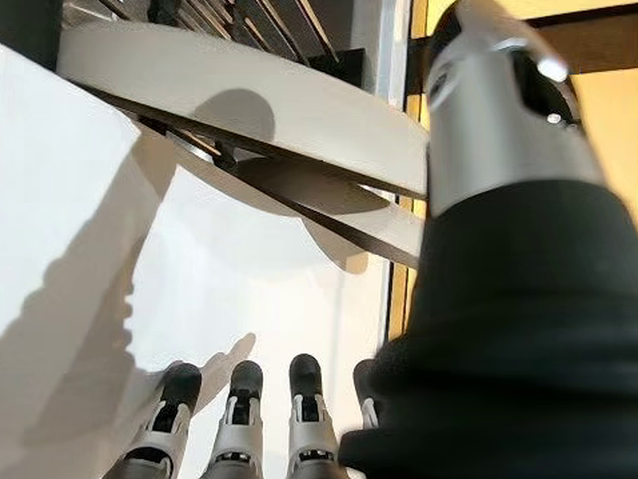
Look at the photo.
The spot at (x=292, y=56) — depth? 17.5 inches.
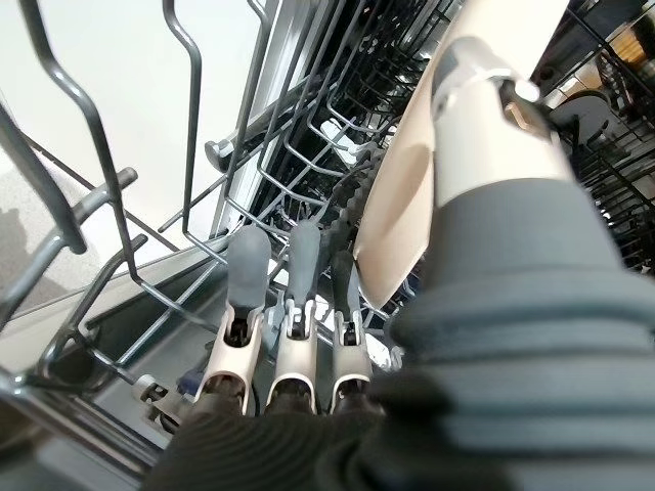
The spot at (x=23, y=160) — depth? 2.7 inches.
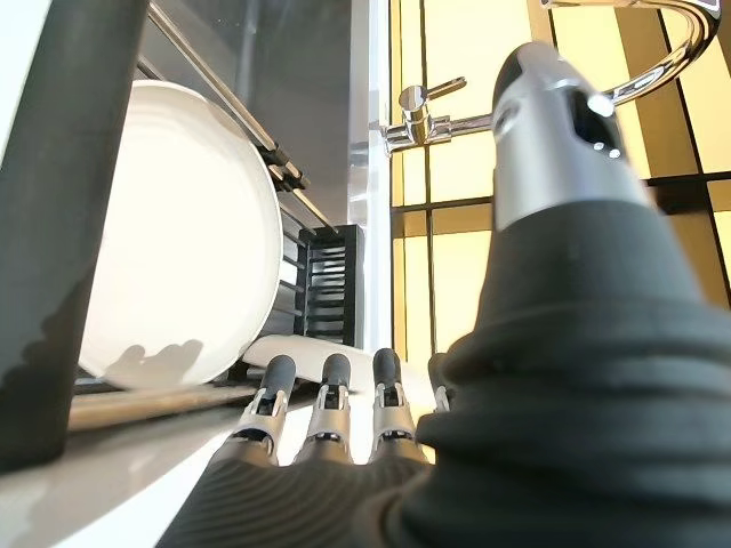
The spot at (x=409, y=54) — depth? 26.1 inches.
